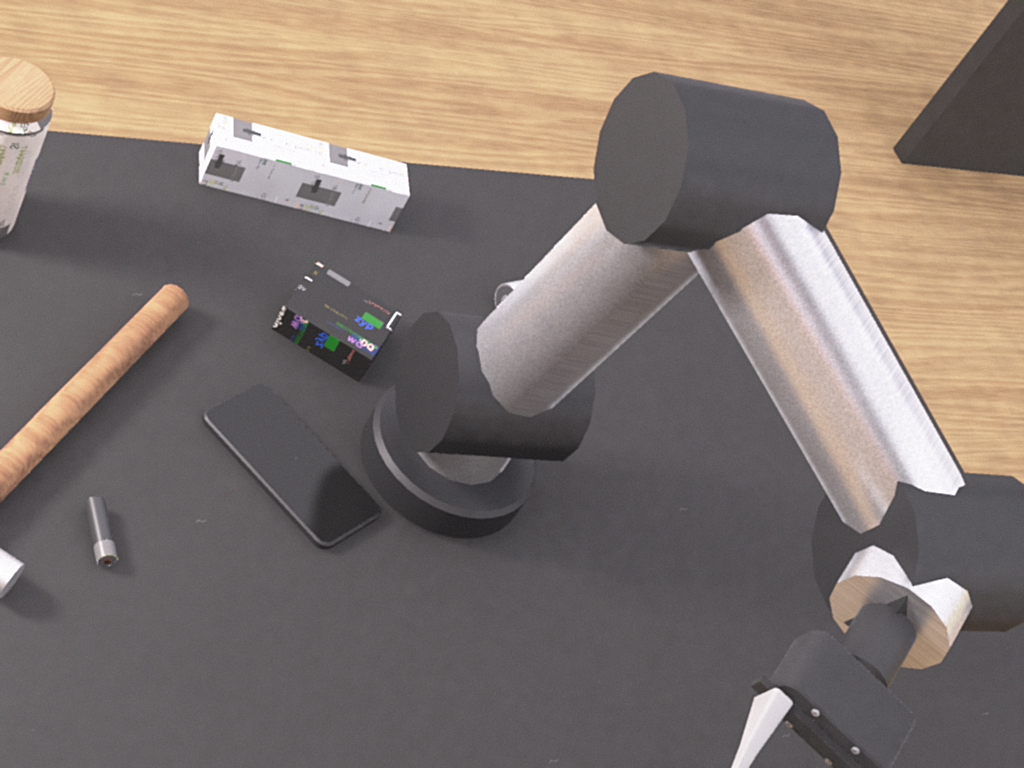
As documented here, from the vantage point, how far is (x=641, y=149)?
3.761 ft

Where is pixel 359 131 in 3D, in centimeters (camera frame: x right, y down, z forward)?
(-22.8, -37.7, 277.1)

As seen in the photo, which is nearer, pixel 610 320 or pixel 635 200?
pixel 635 200

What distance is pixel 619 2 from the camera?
3.335m

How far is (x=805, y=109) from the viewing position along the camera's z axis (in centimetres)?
116.8

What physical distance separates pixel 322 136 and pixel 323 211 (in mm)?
1139

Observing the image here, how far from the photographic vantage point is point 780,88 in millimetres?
3383

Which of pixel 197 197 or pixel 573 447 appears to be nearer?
pixel 573 447

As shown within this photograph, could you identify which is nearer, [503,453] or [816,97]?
[503,453]

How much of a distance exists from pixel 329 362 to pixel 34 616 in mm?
361

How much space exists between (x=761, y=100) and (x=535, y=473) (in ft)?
1.410

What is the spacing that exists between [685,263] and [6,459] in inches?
19.01

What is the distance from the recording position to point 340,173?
1588 mm

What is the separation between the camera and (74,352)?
1.395m

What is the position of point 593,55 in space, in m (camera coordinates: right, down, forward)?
(0.140, -0.564, 3.184)

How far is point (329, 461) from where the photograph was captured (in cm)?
142.3

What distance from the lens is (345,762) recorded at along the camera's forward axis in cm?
126.3
